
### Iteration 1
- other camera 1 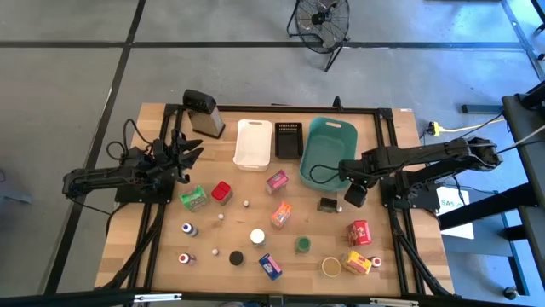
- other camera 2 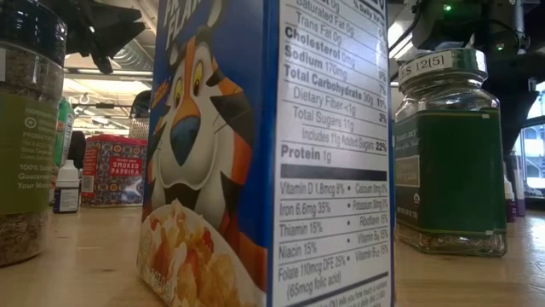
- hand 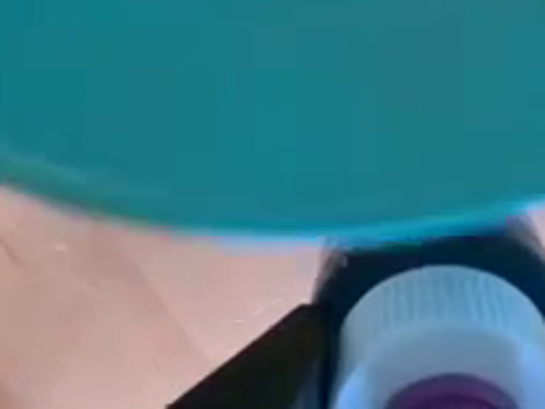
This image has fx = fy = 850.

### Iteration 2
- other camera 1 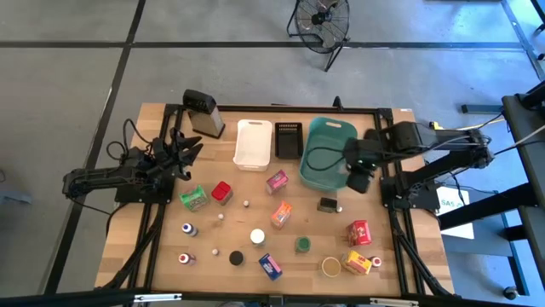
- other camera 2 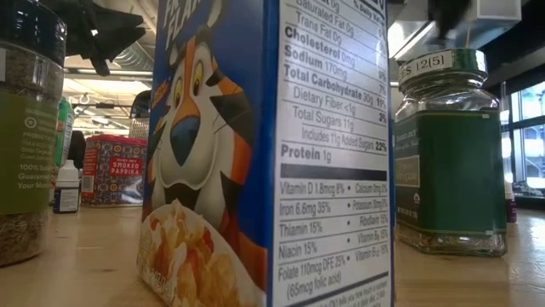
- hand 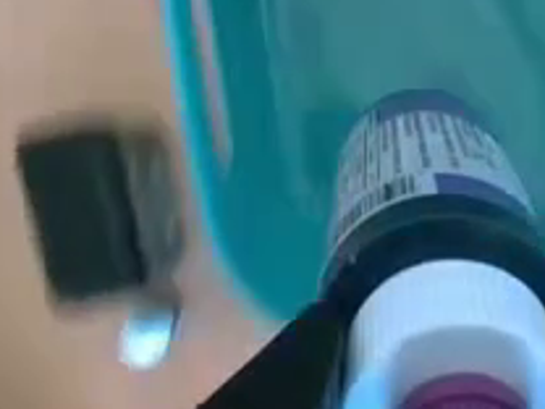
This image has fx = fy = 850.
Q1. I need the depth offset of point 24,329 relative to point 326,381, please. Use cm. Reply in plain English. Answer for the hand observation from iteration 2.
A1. From the camera, point 24,329 is more distant than point 326,381 by 27 centimeters.

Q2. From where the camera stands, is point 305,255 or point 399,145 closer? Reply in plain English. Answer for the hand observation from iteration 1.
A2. Comparing point 305,255 and point 399,145, the smaller distance from the camera belongs to point 399,145.

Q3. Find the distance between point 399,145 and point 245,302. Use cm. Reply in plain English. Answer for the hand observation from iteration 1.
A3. The distance separating point 399,145 and point 245,302 is roughly 13 centimeters.

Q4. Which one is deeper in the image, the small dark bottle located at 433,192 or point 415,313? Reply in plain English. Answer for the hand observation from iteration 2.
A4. Comparing the small dark bottle located at 433,192 and point 415,313, the more distant object is the small dark bottle located at 433,192.

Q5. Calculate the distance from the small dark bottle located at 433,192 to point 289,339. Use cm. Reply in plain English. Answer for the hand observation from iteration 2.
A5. A straight line from the small dark bottle located at 433,192 to point 289,339 would be 3 centimeters long.

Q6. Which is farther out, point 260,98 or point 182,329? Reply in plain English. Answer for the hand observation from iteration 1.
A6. Between point 260,98 and point 182,329, the one lying at greater depth is point 182,329.

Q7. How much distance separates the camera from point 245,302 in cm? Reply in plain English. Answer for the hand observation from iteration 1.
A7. The distance from the camera to point 245,302 is 19 centimeters.

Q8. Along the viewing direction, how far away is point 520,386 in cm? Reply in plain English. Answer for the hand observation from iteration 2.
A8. The photo places point 520,386 at a depth of 9 centimeters.

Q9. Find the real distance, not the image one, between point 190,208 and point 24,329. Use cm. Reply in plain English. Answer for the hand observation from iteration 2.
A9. The estimated distance from point 24,329 to point 190,208 is 8 centimeters.

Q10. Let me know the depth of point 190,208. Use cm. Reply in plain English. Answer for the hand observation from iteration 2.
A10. The range from the camera to point 190,208 is 35 centimeters.

